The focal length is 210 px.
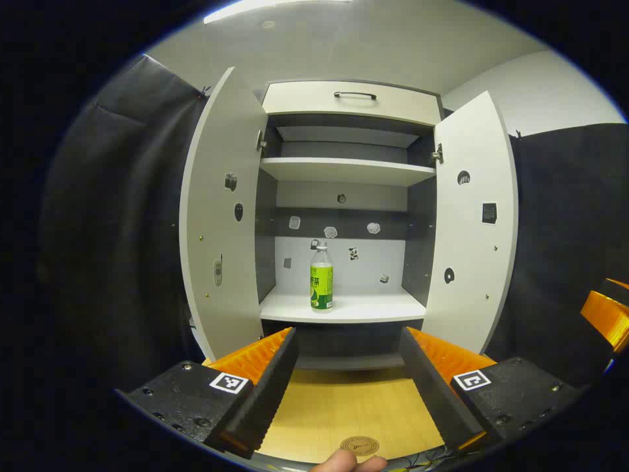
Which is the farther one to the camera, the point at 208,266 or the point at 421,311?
the point at 421,311

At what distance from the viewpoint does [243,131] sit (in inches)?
14.06

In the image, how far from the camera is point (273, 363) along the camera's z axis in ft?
0.318

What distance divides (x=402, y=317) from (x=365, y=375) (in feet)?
1.185

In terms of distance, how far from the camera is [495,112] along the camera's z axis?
0.192 meters

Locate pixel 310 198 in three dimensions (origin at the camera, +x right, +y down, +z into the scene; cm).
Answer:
(-1.5, -15.4, 74.8)

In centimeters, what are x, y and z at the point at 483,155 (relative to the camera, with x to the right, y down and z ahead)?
(29.6, -17.2, 25.8)

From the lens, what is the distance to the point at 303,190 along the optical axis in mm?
749

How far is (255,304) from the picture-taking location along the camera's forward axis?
484 millimetres

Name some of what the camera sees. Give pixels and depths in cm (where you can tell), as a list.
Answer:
- round coaster (360, 445)
- bottle (322, 276): 52.0 cm
- wooden table (336, 407)
- white cabinet (348, 105): 44.3 cm

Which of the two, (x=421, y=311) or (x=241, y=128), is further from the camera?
(x=421, y=311)

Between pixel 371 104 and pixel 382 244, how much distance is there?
534mm

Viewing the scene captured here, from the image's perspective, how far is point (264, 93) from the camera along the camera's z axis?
449mm

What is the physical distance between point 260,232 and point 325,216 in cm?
26.1

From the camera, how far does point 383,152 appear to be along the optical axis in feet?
2.283

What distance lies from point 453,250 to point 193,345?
1.108 metres

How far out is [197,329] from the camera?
25.4cm

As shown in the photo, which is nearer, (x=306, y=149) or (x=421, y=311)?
(x=421, y=311)
